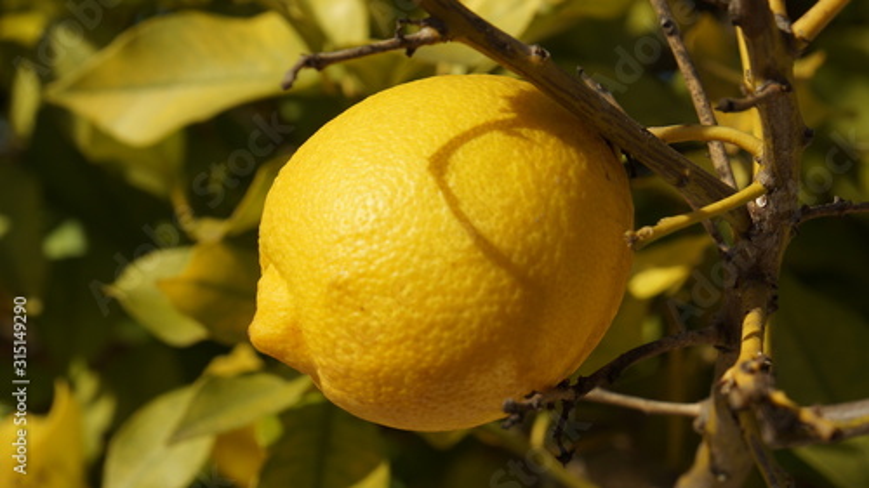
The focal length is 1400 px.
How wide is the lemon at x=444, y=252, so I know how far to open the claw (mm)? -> 67 millimetres
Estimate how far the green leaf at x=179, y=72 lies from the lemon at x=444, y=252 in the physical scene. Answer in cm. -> 19.3 centimetres
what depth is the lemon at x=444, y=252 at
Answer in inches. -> 10.8 inches
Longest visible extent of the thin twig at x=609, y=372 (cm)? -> 4.5 centimetres
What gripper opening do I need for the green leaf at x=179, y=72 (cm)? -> 3.4 centimetres
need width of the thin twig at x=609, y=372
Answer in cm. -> 0.3 centimetres
